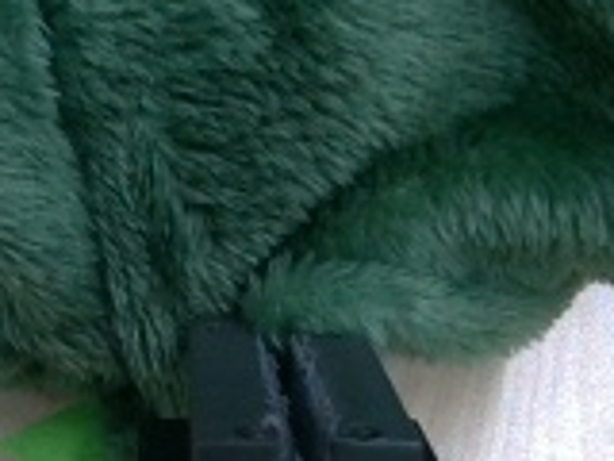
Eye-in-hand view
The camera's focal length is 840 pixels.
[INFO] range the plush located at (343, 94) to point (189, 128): 1.5 centimetres.
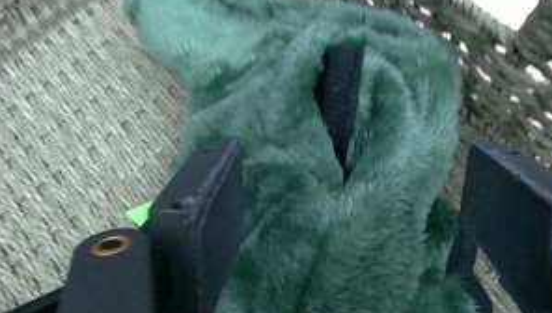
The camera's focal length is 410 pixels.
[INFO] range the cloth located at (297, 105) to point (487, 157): 6.0 centimetres.
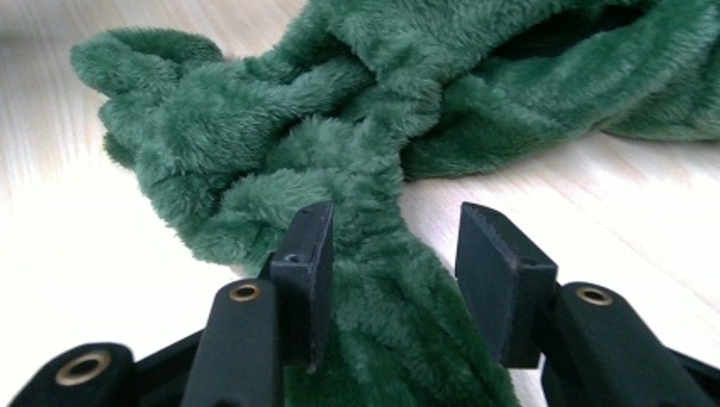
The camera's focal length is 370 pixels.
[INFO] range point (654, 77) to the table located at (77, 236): 22.9 centimetres.
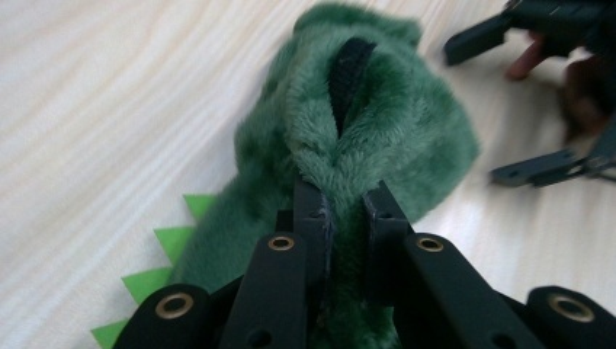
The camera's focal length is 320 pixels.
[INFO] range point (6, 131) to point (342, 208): 17.0 centimetres.
